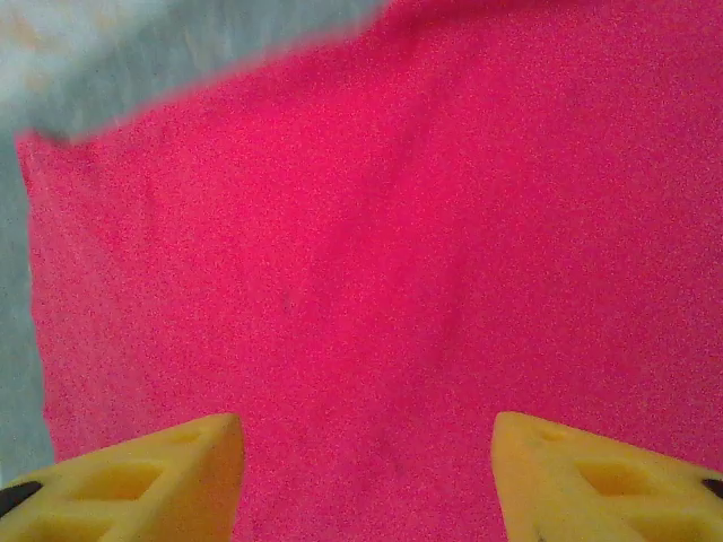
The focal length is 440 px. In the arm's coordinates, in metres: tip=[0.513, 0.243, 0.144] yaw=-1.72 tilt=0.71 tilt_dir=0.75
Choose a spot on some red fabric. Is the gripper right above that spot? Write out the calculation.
Red fabric: at (395, 236)
Spot straight below the gripper: (516, 342)
Offset right in the image ≈ -0.058 m
Offset up in the image ≈ 0.046 m
Image right, in the arm's axes = (cos(yaw), sin(yaw)) = (cos(-1.72), sin(-1.72)) = (-0.149, -0.989)
Image up, in the arm's axes = (-sin(yaw), cos(yaw)) = (0.989, -0.149)
Move = offset right × image right + offset up × image up = -0.058 × (-0.149, -0.989) + 0.046 × (0.989, -0.149) = (0.054, 0.051) m
Goal = tip + move = (0.513, 0.243) + (0.054, 0.051) = (0.567, 0.294) m
Length of the move = √(0.054² + 0.051²) = 0.074 m
Lined up (within 0.02 m)? 0.074 ≥ 0.02, so no
